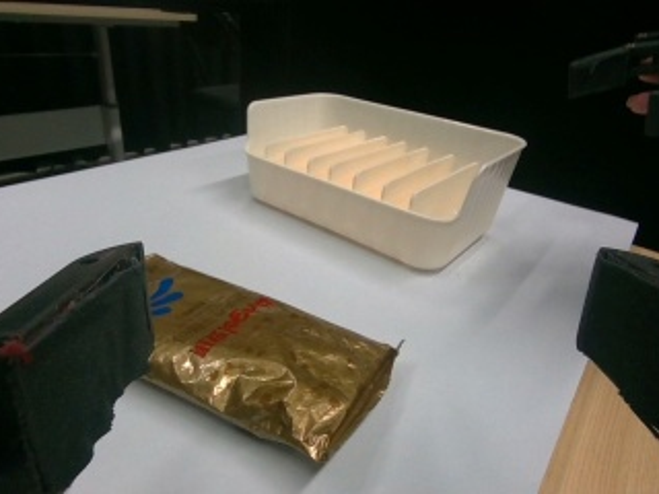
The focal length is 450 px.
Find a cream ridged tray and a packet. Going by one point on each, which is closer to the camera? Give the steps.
Cream ridged tray: pixel (342, 171), depth: about 38.2 cm
Packet: pixel (285, 373), depth: about 21.5 cm
Comparison: 21.5 < 38.2
Closer: packet
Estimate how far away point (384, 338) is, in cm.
28.3
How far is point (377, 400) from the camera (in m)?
0.222
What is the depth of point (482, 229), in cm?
39.8
